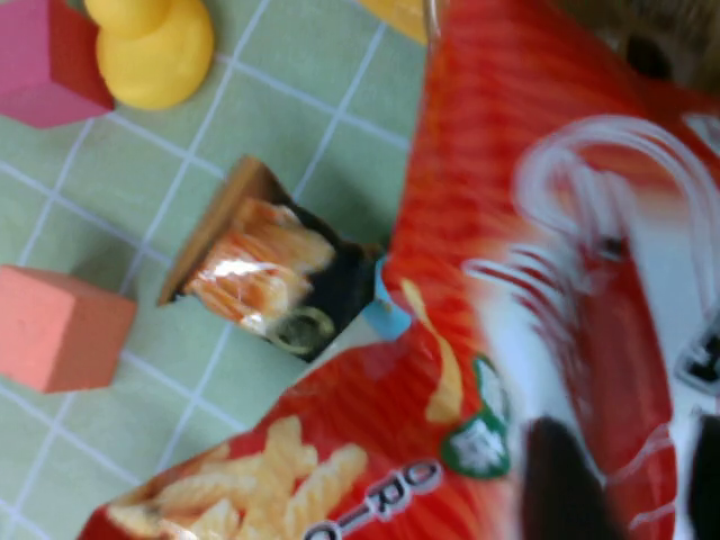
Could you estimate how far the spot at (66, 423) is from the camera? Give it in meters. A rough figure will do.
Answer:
0.28 m
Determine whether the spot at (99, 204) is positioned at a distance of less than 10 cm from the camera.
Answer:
no
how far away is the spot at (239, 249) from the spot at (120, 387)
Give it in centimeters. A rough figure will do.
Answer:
9 cm
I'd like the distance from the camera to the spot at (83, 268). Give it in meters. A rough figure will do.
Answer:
0.28 m
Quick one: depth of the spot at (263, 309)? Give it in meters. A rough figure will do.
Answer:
0.23 m
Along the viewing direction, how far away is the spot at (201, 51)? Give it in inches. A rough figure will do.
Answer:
10 in
